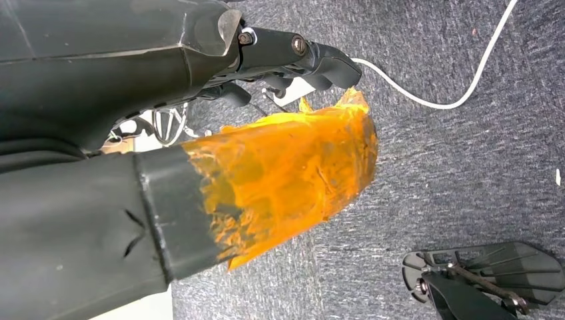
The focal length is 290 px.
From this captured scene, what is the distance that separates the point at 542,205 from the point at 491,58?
0.252 m

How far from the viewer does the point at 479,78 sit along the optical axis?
0.498 metres

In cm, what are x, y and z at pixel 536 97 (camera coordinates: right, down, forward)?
(39.8, -9.4, 44.6)

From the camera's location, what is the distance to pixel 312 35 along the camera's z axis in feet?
2.502

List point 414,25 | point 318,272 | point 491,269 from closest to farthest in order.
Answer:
point 491,269, point 414,25, point 318,272

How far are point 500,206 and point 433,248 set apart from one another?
0.448 feet

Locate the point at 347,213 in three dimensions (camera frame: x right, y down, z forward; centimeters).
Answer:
(15.0, 13.0, 67.0)

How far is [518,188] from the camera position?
457 mm

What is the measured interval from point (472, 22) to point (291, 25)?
1.504 ft

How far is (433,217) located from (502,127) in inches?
7.70

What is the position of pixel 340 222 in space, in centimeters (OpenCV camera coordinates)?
(13.7, 15.3, 68.2)

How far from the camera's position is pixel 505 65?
18.64 inches

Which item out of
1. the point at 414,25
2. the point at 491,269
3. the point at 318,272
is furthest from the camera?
the point at 318,272

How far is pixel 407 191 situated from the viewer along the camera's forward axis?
578mm

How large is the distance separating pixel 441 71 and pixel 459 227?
0.290m

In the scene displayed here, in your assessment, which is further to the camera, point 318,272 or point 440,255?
point 318,272

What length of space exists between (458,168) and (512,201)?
9.4 centimetres

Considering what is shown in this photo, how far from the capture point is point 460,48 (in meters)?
0.520

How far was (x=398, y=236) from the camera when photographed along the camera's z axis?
1.928ft

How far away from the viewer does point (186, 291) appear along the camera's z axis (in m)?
1.145

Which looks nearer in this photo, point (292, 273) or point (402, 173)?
point (402, 173)

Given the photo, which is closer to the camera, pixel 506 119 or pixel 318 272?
pixel 506 119

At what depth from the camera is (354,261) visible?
2.141 ft
